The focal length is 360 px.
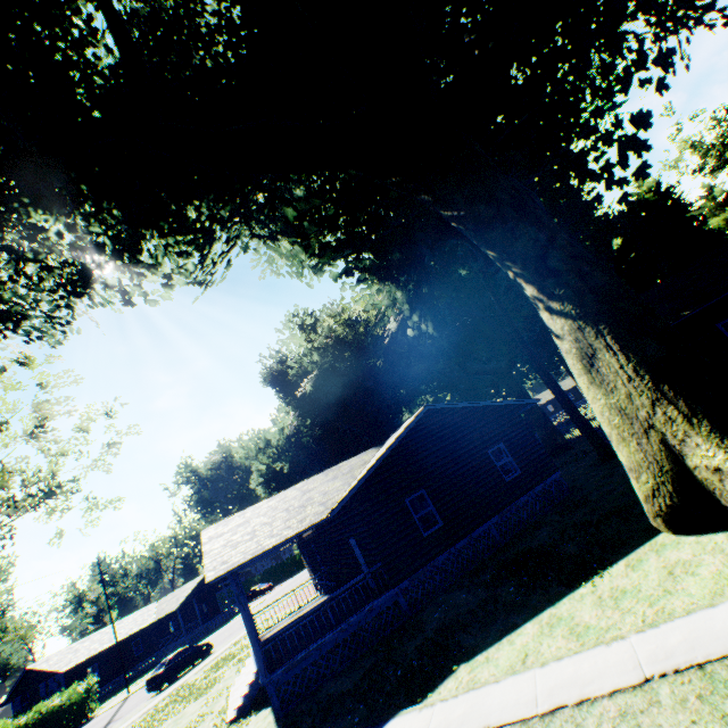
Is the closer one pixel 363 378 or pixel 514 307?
pixel 514 307

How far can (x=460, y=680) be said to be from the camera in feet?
26.2

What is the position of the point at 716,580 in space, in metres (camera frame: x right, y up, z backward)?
(6.48, -3.99, -6.70)

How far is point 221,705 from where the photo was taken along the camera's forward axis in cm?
1528

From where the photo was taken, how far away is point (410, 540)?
14.5 metres

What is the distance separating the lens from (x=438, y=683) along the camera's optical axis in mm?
8344

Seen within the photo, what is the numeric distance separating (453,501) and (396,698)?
8077mm

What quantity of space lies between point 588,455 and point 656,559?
1766 centimetres

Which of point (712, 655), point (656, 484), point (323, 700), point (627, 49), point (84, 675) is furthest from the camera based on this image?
point (84, 675)

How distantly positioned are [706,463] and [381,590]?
11.8 metres

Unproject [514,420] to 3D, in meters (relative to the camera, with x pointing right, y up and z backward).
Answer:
(7.80, -2.91, -18.83)

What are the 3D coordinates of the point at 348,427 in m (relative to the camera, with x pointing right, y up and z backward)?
(-1.51, -6.19, -35.69)

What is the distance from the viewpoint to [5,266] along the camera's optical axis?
20328 millimetres

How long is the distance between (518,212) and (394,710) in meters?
13.2

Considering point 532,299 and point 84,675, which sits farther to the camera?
point 84,675

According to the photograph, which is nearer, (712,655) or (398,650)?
(712,655)

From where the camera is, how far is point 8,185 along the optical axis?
45.6ft

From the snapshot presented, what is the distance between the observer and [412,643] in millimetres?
11102

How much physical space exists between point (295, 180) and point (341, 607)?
90.2 feet

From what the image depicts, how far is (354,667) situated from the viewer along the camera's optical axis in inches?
462

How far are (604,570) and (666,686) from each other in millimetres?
4492

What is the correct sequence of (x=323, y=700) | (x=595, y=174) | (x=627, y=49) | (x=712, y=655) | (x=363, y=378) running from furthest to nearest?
1. (x=363, y=378)
2. (x=595, y=174)
3. (x=627, y=49)
4. (x=323, y=700)
5. (x=712, y=655)

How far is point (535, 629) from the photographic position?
830 cm
